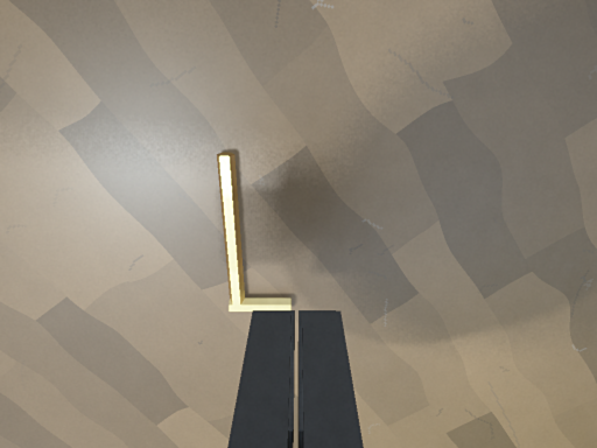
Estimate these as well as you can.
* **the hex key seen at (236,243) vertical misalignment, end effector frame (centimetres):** 1.1 up
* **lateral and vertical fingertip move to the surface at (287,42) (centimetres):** 0.2 left, 6.3 up
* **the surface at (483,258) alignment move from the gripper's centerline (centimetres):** 5.6 right, 0.4 up
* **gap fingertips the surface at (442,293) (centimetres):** 5.5
